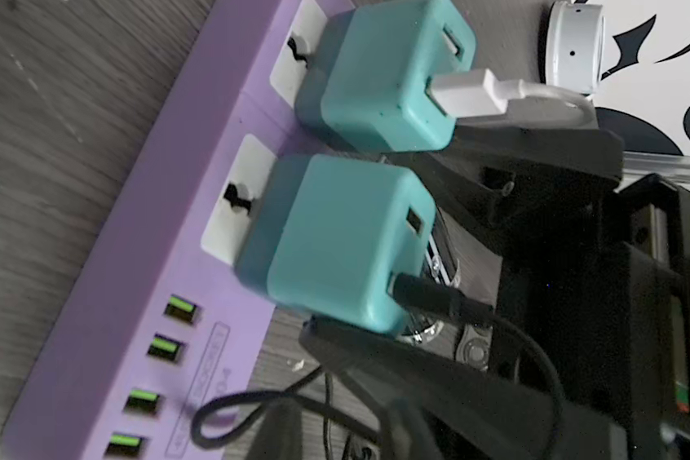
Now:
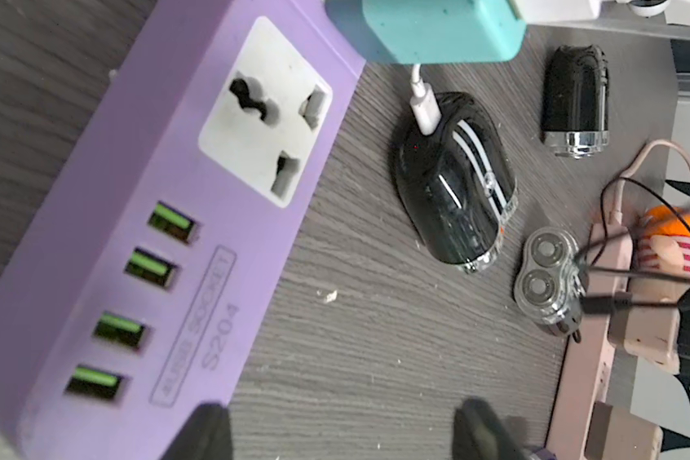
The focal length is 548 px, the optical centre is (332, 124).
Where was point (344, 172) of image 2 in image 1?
hidden
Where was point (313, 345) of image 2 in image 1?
hidden
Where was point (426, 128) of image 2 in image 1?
hidden
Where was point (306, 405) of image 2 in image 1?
out of view
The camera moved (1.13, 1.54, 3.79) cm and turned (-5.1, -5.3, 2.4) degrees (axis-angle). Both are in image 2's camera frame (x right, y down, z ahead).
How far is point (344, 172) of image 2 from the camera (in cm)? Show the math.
Match in image 1: hidden, so can't triangulate
Estimated depth ≈ 20.6 cm
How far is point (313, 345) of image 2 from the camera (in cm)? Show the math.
Match in image 1: hidden, so can't triangulate
Estimated depth ≈ 19.8 cm
